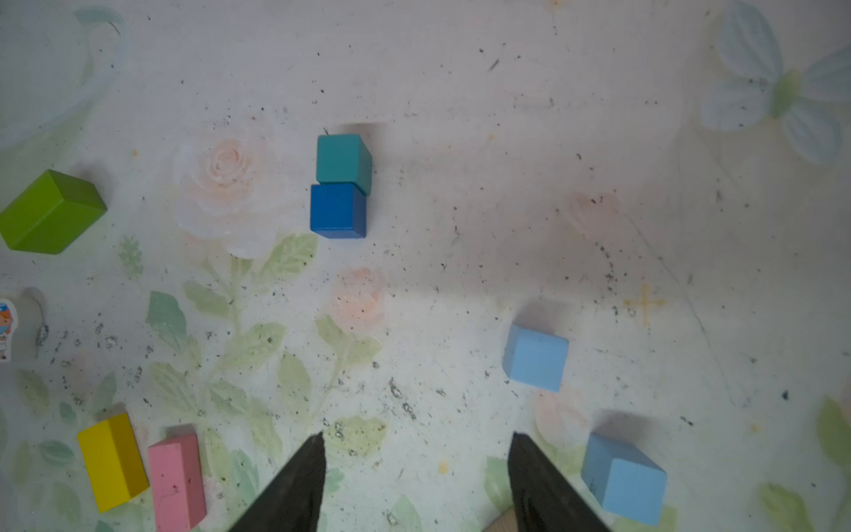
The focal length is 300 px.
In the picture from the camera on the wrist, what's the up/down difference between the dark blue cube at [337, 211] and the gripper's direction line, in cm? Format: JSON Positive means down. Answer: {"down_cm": -3.6}
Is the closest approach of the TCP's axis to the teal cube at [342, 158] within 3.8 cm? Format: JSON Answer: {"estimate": false}
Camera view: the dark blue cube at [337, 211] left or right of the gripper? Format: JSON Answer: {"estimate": "left"}
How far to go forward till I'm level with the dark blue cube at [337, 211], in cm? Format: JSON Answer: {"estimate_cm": 13.4}
